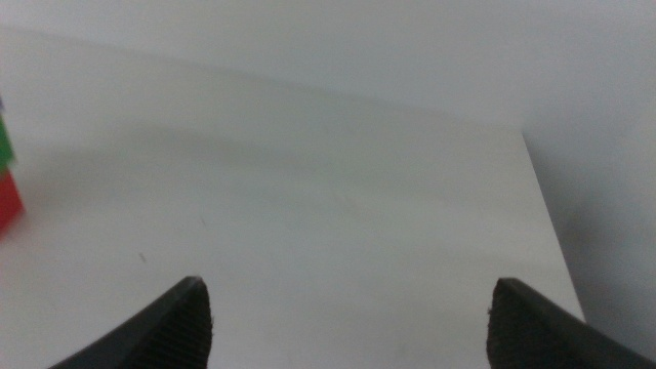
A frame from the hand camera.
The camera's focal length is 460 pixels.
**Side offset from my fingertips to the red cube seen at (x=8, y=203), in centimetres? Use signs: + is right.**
-25.4

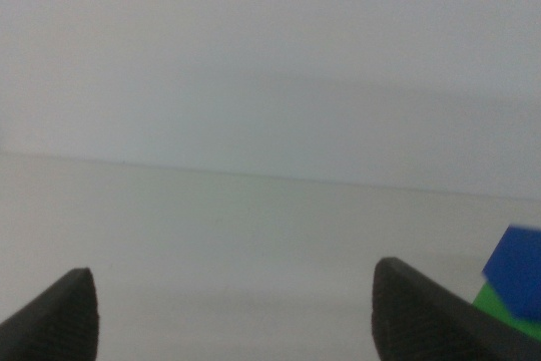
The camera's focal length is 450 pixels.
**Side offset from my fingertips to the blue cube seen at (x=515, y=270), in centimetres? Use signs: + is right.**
20.6

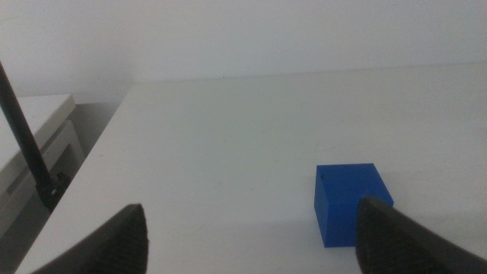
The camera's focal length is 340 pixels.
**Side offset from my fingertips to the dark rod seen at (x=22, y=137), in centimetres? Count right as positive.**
-27.4

